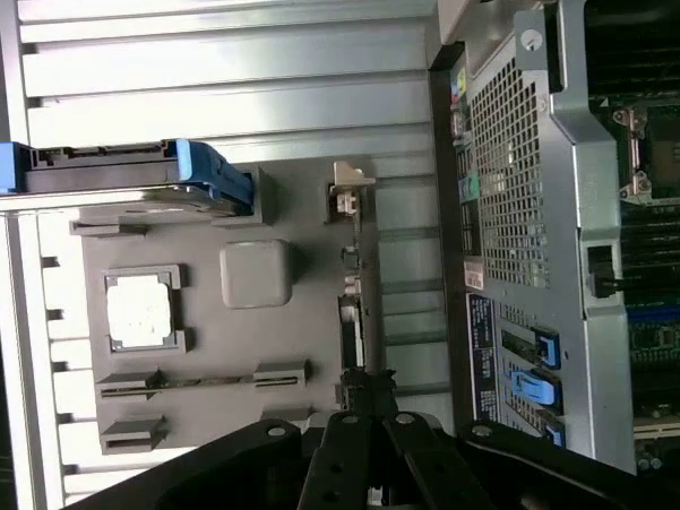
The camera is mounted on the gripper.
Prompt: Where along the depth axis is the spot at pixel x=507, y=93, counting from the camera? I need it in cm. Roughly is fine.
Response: I'd say 22 centimeters.

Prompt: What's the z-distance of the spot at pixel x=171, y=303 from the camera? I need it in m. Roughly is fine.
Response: Looks like 0.32 meters.

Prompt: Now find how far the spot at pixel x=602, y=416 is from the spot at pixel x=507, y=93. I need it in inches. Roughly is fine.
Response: They're about 6 inches apart.

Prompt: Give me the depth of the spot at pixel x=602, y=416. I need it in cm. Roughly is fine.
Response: Somewhere near 17 centimeters.

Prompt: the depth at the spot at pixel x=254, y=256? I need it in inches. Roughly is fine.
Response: Roughly 7 inches.

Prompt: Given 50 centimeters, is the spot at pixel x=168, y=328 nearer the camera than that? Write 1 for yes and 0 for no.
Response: 1

